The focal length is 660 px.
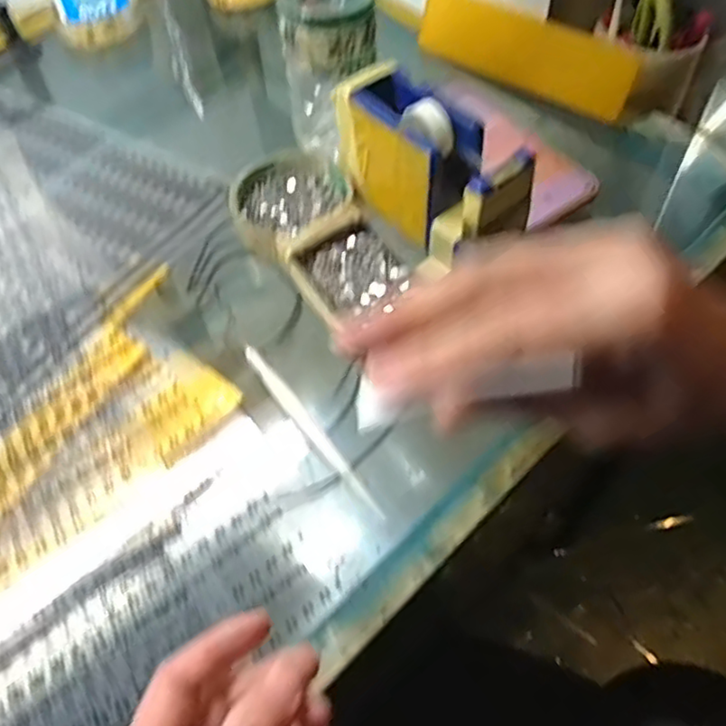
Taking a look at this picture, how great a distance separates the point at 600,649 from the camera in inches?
41.28

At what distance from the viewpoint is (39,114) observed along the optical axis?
0.554 metres

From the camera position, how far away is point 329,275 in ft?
1.400

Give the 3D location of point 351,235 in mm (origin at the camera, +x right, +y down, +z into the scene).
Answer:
(-8, -86, 447)

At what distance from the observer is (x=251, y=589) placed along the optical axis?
1.055 ft

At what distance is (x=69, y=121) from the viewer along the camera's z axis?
0.546m

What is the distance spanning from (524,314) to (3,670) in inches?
11.20

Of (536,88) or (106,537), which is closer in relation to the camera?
(106,537)

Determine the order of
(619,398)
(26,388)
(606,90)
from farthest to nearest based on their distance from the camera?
(606,90)
(26,388)
(619,398)

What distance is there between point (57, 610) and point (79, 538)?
0.114ft

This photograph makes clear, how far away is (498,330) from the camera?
189 millimetres

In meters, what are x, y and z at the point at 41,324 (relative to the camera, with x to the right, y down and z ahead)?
(-0.201, -0.024, 0.414)

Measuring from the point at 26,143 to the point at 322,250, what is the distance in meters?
0.272

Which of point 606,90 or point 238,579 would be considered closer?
point 238,579

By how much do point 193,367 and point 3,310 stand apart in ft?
0.451

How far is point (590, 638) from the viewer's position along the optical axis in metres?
1.057

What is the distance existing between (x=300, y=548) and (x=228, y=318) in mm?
365

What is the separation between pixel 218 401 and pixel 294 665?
0.568ft

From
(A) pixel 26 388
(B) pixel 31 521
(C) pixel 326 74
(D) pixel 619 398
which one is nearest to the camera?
(D) pixel 619 398

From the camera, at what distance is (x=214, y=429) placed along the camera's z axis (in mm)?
364

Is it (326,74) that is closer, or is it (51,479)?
(51,479)

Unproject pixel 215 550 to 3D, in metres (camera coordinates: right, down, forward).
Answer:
(-0.073, 0.093, 0.330)

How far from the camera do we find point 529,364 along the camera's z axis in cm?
18.9
